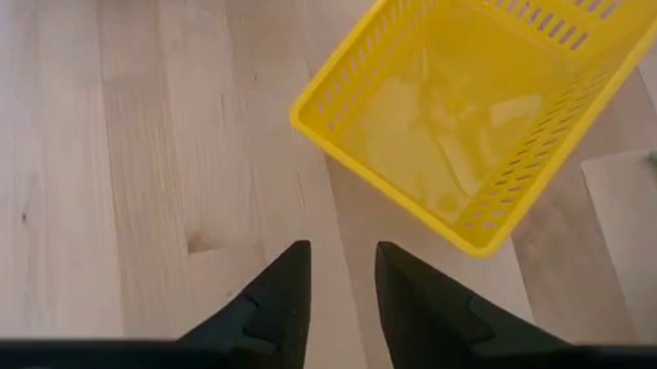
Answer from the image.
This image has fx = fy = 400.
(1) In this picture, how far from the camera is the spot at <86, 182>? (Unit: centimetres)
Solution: 24.6
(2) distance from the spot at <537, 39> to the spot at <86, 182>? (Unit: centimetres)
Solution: 28.7
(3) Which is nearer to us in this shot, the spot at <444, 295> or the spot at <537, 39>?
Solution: spot at <444, 295>
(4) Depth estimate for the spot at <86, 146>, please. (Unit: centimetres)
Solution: 25.1
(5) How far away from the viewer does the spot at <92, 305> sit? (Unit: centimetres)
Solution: 22.8
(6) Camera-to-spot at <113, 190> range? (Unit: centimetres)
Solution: 24.3
